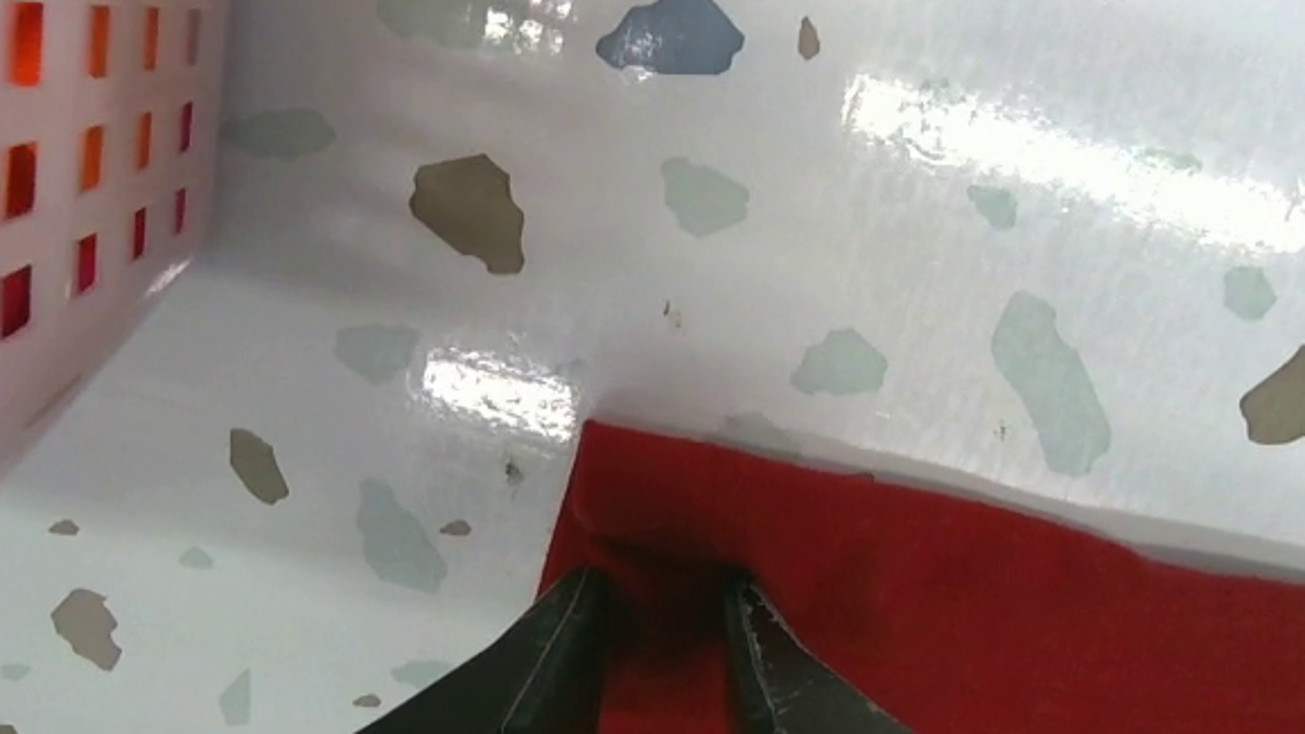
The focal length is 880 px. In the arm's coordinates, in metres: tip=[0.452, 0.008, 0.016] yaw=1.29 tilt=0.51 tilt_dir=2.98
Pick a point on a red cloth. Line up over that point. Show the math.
Red cloth: pixel (1023, 640)
Where the gripper would land: (661, 586)
Error right in the picture ≈ 0.062 m
Error up in the picture ≈ -0.008 m
Picture right, in the arm's axes = (cos(yaw), sin(yaw)) = (cos(1.29), sin(1.29)) = (0.277, 0.961)
Picture up, in the arm's axes = (-sin(yaw), cos(yaw)) = (-0.961, 0.277)
Move = error right · picture right + error up · picture up = 0.062 · (0.277, 0.961) + (-0.008) · (-0.961, 0.277) = (0.025, 0.057) m
Goal = tip + move = (0.452, 0.008) + (0.025, 0.057) = (0.477, 0.065) m
Length of the move = √(0.025² + 0.057²) = 0.062 m
Already lined up (within 0.02 m)? 0.062 ≥ 0.02, so no
